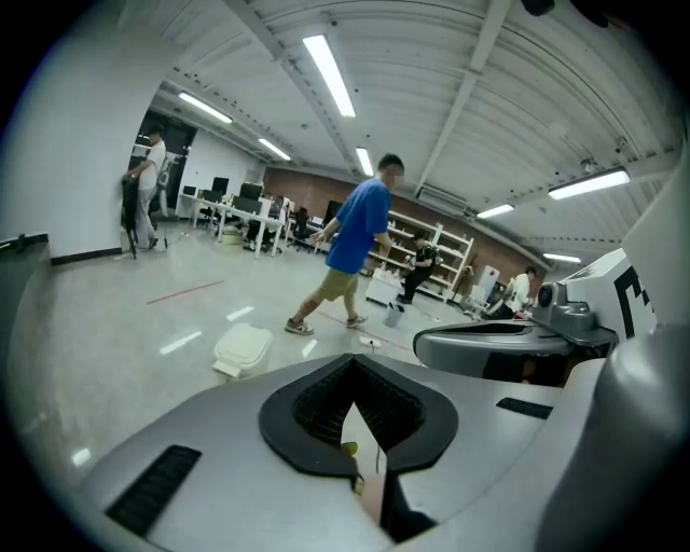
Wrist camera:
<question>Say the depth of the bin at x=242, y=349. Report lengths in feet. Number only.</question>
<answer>1.9</answer>
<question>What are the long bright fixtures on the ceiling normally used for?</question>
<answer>They are used to light up the room.</answer>
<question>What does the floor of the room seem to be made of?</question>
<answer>Smooth, shiny polished concrete or coating</answer>
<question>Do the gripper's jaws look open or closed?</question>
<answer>They look slightly open</answer>
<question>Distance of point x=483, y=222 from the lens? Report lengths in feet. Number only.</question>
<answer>13.0</answer>
